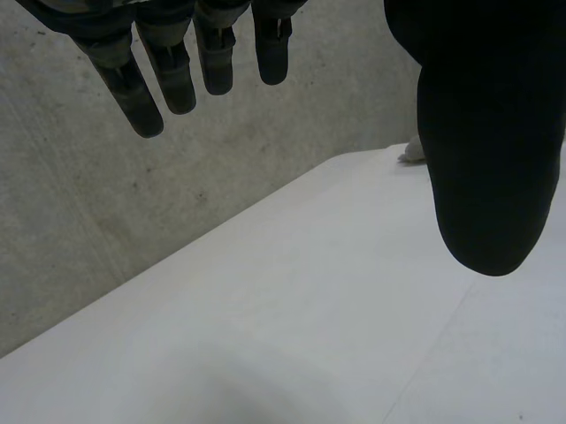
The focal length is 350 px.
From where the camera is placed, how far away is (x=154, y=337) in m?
0.416

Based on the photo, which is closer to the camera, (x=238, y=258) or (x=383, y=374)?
(x=383, y=374)

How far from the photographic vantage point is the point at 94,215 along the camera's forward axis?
1.978 feet

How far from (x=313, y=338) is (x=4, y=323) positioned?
0.502 meters

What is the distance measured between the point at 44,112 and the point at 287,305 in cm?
49.7

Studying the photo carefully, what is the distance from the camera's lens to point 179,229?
27.84 inches

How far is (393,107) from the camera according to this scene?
120.3cm

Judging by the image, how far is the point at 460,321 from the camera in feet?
0.924

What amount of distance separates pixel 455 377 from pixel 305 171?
73.6 centimetres

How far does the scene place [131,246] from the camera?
2.119ft

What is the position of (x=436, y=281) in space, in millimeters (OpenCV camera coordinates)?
(149, 65, 337)

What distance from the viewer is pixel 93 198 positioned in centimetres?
60.1

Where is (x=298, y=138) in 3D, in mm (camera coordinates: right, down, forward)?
(38, -202, 913)

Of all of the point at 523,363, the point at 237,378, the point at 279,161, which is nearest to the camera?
the point at 523,363

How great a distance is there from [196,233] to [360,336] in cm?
50.0

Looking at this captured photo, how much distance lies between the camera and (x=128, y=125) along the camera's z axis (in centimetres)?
63.6

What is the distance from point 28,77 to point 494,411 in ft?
2.304

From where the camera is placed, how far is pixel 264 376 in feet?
0.974

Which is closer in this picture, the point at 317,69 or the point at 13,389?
the point at 13,389

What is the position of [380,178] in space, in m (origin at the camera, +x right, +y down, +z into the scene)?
(0.185, -0.069, 0.664)

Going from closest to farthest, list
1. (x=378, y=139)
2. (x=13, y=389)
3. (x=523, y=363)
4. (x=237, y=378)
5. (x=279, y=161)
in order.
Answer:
(x=523, y=363)
(x=237, y=378)
(x=13, y=389)
(x=279, y=161)
(x=378, y=139)

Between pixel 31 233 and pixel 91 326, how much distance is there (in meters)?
0.181

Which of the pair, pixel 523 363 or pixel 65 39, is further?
pixel 65 39
